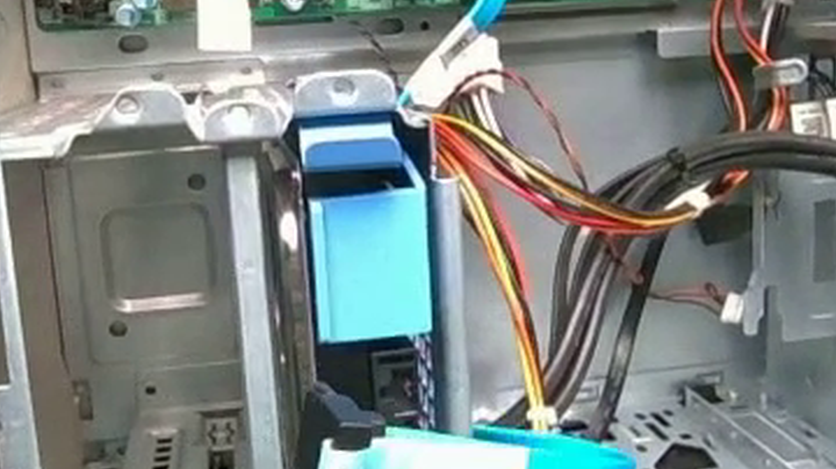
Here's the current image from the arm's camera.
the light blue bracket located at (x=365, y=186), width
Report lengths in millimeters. 22 mm
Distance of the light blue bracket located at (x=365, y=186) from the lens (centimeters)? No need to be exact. That's 17 cm.
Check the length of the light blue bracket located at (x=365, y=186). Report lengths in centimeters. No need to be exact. It measures roughly 4 cm.
